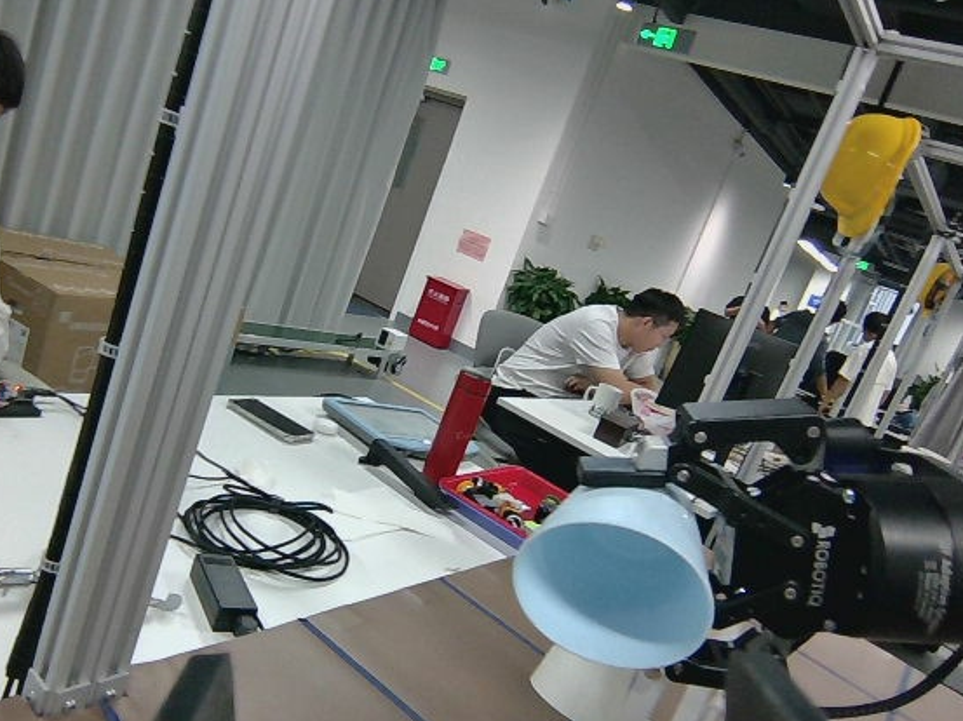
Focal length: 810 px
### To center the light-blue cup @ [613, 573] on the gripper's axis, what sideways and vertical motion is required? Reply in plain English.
The alignment correction needed for the light-blue cup @ [613, 573] in the end effector's frame is 3.2 inches to the right and 2.8 inches down.

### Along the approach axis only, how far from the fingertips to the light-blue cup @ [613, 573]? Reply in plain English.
The approach depth from the fingertips to the light-blue cup @ [613, 573] is about 9.6 inches.

